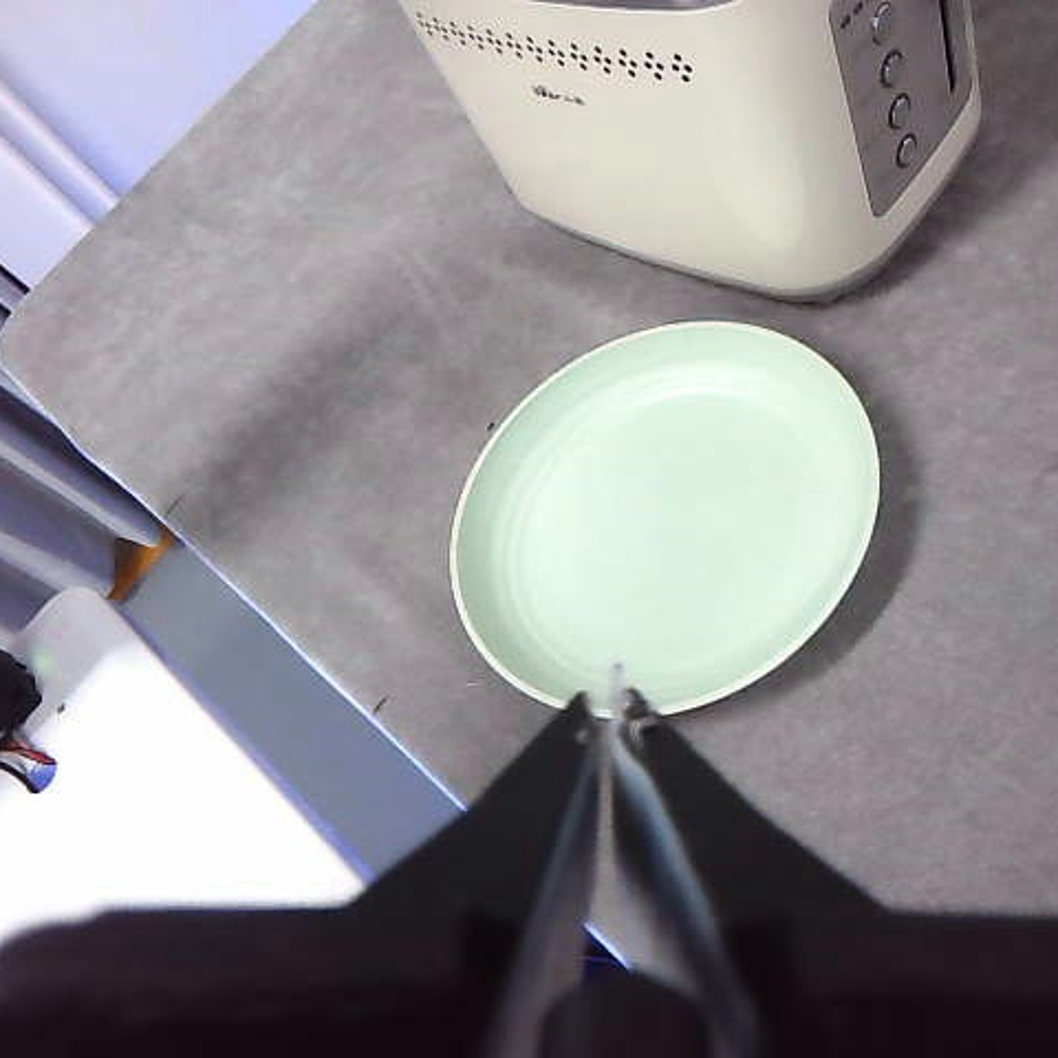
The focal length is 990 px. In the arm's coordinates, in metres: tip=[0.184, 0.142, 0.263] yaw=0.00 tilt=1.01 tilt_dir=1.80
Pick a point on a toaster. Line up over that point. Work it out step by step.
Toaster: at (724, 133)
Going straight down, the gripper lands at: (851, 1015)
Gap right in the image ~ 0.005 m, after correcting for the viewing angle (in raw pixels, the point is left of the landing spot)
Gap up in the image ~ 0.301 m
Image right, in the arm's axes = (cos(yaw), sin(yaw)) = (cos(0.00), sin(0.00)) = (1.000, 0.000)
Image up, in the arm's axes = (-sin(yaw), cos(yaw)) = (0.000, 1.000)
Move = gap right * image right + gap up * image up = 0.005 * (1.000, 0.000) + 0.301 * (0.000, 1.000) = (0.005, 0.301) m
New position = tip + move = (0.184, 0.142) + (0.005, 0.301) = (0.189, 0.443) m
Distance to move = sqrt(0.005**2 + 0.301**2) = 0.301 m
Lined up already (within 0.02 m)? 0.301 >= 0.02, so no
